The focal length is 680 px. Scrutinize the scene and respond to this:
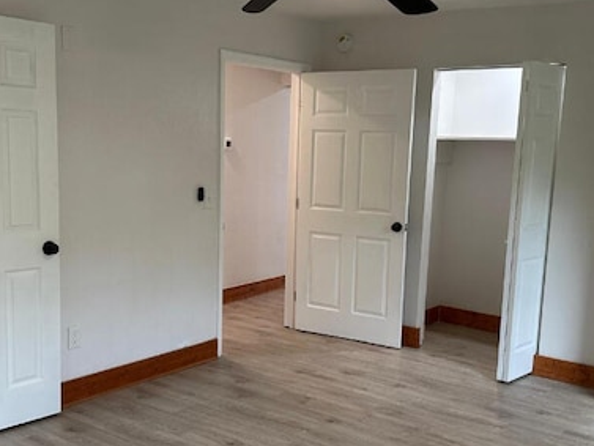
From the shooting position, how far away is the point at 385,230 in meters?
5.12

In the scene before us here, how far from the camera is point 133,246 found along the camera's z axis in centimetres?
416

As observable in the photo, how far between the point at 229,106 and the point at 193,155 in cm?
204

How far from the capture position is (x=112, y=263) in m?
4.05

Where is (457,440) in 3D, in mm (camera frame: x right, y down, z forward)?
(848, 1148, 3569)

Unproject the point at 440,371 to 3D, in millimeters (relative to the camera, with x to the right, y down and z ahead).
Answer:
(993, 1027, 4705)

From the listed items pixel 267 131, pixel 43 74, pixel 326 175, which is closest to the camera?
pixel 43 74

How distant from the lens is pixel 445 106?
5.62 m

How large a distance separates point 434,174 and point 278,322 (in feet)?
5.96

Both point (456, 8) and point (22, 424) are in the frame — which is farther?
point (456, 8)

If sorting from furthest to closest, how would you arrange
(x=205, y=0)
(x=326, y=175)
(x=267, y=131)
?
(x=267, y=131)
(x=326, y=175)
(x=205, y=0)

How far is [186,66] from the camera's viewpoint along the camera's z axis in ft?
14.4

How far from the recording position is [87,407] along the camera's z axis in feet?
12.6

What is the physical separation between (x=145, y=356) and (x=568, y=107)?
3173 millimetres

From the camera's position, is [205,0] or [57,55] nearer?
[57,55]

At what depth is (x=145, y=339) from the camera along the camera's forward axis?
4.32m

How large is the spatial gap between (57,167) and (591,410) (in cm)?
338

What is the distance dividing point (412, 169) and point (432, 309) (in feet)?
4.99

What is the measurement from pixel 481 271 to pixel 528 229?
1.49 metres

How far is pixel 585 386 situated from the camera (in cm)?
451

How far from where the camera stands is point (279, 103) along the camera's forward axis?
7076 mm

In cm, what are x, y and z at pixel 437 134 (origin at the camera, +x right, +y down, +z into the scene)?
(110, -69, 539)

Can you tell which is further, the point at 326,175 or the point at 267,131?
the point at 267,131
